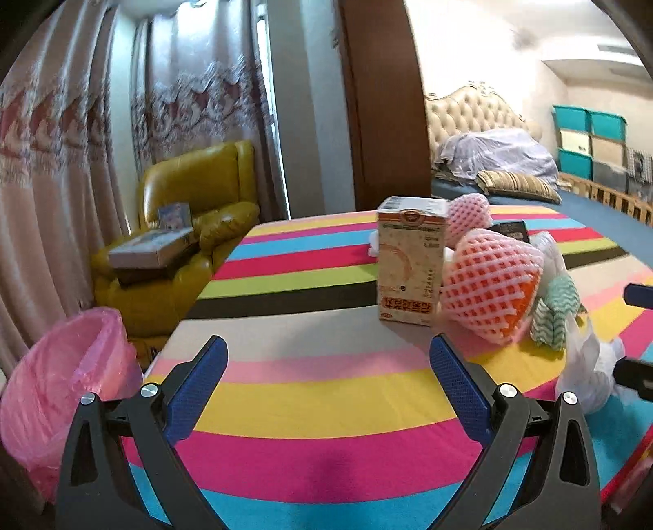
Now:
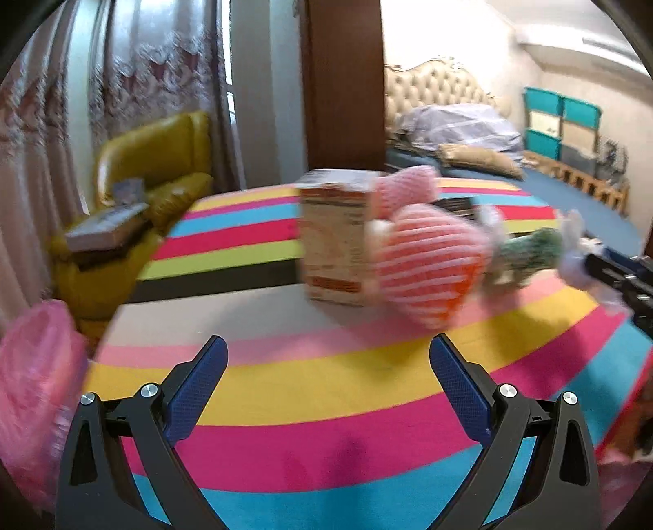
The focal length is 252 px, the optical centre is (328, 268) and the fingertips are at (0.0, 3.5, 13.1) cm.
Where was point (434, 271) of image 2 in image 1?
[496, 290]
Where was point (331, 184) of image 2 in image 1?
[409, 210]
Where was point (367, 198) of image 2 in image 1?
[442, 222]
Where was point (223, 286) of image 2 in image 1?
[292, 307]
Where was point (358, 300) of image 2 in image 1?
[429, 320]
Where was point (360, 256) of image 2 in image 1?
[433, 278]
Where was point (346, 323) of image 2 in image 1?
[417, 342]
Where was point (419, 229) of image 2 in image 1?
[483, 252]
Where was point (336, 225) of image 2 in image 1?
[412, 248]
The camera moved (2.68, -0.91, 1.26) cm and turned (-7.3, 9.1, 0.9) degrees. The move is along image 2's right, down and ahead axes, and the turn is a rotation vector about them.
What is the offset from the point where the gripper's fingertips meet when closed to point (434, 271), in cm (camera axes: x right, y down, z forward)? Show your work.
Match in image 1: (496, 290)
Lens distortion: too large to triangulate
Depth ~ 14.9 cm
Right of the camera ~ 6.6 cm
Down from the camera ~ 0.2 cm
Offset = (right, down, depth) - fingertips = (6.6, 0.2, 14.9) - (0.0, 3.5, 13.1) = (6.6, -3.3, 1.8) cm
Between the fingers? no
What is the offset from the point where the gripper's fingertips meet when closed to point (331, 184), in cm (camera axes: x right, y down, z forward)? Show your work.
Match in image 1: (409, 210)
Lens distortion: too large to triangulate
Depth ~ 15.3 cm
Right of the camera ~ 0.1 cm
Down from the camera ~ -5.4 cm
Offset = (right, down, depth) - fingertips = (0.1, -5.4, 15.3) - (0.0, 3.5, 13.1) = (0.1, -8.9, 2.2) cm
Between the fingers? no
